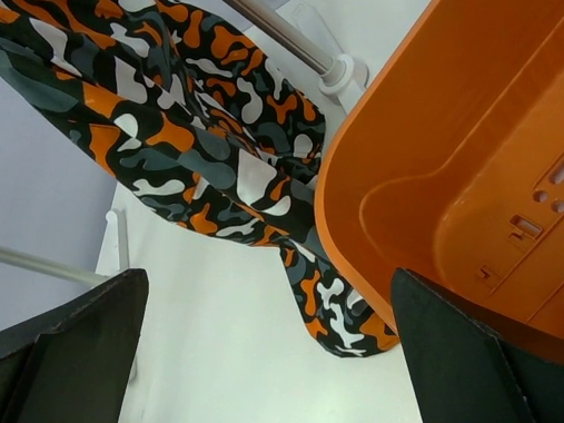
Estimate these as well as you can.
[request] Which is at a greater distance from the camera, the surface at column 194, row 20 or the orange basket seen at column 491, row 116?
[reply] surface at column 194, row 20
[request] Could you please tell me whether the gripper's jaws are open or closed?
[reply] Open
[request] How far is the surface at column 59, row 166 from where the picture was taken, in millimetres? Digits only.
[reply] 925
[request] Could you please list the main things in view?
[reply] Patterned cloth, plastic basket, rails, gripper fingers
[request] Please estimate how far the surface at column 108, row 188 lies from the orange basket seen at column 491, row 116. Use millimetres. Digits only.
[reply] 859
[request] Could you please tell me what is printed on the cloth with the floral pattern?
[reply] It isn't floral; it has a camouflage-style pattern.
